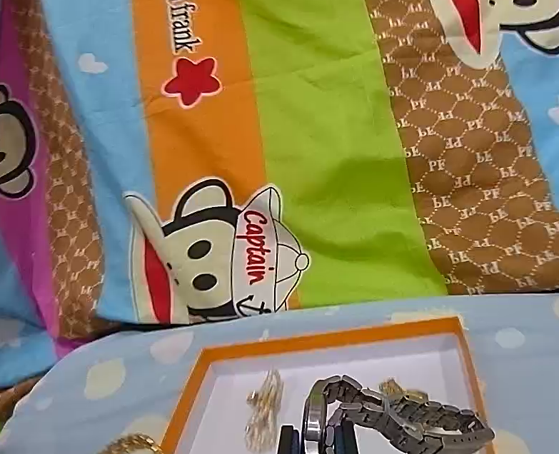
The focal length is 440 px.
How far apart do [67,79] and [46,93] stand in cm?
10.6

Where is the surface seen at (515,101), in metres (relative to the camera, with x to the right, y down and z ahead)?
(0.248, -0.150, 0.424)

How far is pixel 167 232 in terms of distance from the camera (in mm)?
482

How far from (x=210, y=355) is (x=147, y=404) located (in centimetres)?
7.4

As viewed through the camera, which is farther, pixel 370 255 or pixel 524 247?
pixel 370 255

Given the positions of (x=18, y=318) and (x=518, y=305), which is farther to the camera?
(x=18, y=318)

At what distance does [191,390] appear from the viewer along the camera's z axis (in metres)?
0.318

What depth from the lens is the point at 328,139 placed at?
0.465 m

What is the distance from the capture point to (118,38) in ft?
1.665

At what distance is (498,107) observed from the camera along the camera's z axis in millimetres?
424

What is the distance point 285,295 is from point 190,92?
10.38 inches

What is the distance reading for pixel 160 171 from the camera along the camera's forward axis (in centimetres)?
49.8

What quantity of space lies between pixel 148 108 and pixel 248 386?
0.346 metres

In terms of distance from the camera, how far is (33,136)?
0.621m

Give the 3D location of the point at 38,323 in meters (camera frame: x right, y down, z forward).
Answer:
(-0.371, 0.127, 0.597)

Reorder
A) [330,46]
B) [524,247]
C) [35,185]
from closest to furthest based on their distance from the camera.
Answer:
[524,247] → [330,46] → [35,185]

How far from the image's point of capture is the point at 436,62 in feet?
1.491

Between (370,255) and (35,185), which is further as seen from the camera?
(35,185)

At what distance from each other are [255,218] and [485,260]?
0.806ft

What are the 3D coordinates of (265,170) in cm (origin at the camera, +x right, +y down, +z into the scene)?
(-1.5, -6.2, 48.3)

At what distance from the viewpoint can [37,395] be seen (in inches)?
16.25

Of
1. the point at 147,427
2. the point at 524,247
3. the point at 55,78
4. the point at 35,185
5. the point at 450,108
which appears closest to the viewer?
the point at 147,427

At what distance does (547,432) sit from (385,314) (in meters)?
0.186
